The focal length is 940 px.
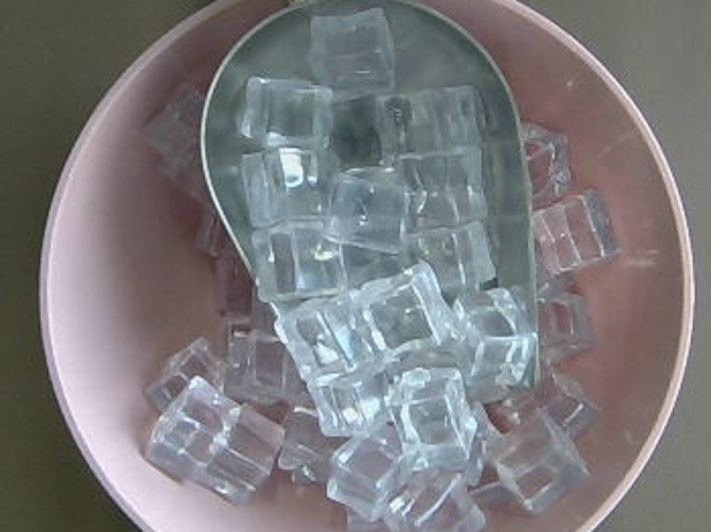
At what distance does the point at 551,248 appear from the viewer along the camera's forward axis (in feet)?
1.085

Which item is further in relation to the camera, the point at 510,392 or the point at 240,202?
the point at 510,392

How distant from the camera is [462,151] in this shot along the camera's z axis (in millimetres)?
291

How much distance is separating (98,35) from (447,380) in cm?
20.8

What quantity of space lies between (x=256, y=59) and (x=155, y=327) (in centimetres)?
11.4

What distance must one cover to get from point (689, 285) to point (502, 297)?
0.185 feet

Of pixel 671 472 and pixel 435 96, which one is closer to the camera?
pixel 435 96

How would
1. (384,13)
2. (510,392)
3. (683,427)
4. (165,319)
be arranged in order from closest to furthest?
1. (384,13)
2. (510,392)
3. (165,319)
4. (683,427)

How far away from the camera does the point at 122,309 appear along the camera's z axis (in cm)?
32.6

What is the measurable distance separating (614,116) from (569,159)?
1.59 inches

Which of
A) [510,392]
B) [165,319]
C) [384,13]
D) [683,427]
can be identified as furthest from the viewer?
[683,427]

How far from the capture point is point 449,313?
0.293 metres

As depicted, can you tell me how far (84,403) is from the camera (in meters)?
0.295

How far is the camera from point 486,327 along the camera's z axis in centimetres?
29.1

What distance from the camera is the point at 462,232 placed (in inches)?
11.53

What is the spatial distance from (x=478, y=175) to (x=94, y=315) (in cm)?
13.3

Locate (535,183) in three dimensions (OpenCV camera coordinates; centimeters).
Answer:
(6.4, -2.9, 33.3)

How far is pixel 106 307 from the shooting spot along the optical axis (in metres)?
0.317

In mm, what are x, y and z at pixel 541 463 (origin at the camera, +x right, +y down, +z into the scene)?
(60, 64, 306)

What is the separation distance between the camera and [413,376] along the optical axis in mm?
296

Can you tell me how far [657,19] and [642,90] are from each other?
0.099ft

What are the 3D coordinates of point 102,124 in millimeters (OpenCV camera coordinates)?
(-77, -43, 287)

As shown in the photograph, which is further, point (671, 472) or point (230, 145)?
point (671, 472)
